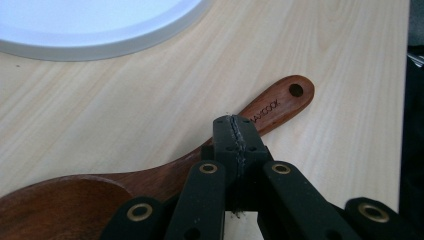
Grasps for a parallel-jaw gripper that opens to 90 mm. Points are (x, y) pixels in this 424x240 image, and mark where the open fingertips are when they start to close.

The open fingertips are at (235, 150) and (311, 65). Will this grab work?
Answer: Yes

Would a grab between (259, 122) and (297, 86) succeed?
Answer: No

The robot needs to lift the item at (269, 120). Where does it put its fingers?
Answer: [[255, 78], [305, 131]]

